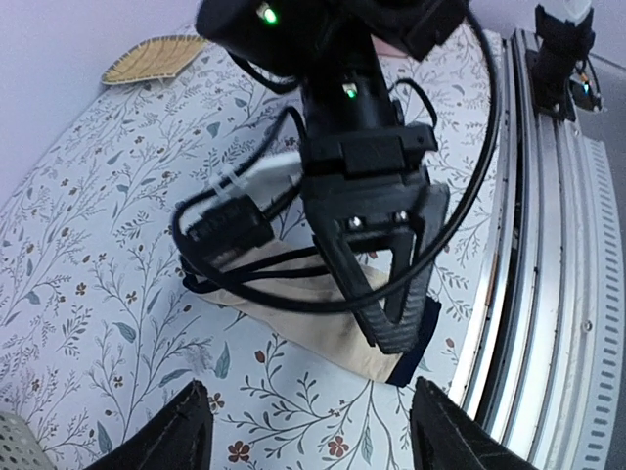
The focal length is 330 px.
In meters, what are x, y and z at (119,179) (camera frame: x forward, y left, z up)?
(0.397, 0.257, 0.068)

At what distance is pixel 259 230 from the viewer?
0.182m

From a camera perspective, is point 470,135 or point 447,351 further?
point 470,135

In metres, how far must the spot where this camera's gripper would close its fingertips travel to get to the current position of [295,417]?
0.165

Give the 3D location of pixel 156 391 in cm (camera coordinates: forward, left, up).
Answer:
(24.9, 13.5, -14.1)

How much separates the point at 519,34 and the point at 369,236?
0.664m

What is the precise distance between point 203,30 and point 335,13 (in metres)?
0.069

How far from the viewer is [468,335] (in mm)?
246

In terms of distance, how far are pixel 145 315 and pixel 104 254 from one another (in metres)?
0.106

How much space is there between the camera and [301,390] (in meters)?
0.241

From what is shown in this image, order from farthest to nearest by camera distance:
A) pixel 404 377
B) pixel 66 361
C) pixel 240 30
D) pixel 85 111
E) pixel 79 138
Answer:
pixel 85 111 > pixel 79 138 > pixel 66 361 > pixel 404 377 > pixel 240 30

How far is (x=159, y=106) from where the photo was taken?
1.566 ft

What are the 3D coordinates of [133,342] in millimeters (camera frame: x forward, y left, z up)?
(276, 169, -107)

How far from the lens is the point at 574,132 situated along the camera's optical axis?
0.346 meters

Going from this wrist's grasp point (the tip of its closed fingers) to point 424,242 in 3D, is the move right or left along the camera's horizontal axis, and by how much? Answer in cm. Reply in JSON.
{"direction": "right", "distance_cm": 5.1}

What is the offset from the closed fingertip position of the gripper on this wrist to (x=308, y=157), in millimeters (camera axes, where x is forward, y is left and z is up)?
(50, 1, 84)

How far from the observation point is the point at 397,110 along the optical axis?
7.28 inches

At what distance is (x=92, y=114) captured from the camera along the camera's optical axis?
514mm

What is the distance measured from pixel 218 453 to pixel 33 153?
591 mm

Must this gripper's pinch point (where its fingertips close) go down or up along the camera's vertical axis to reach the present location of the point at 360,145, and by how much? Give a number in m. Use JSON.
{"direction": "up", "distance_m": 0.089}

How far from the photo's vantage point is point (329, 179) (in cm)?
14.5

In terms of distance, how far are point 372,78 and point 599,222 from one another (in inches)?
12.24

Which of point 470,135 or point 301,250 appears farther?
point 470,135

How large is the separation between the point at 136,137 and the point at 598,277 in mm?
610

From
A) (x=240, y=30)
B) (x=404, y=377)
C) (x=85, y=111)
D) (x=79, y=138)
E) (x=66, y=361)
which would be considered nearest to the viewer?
(x=240, y=30)

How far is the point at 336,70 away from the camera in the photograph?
0.581 ft

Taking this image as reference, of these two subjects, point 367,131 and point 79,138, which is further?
point 79,138
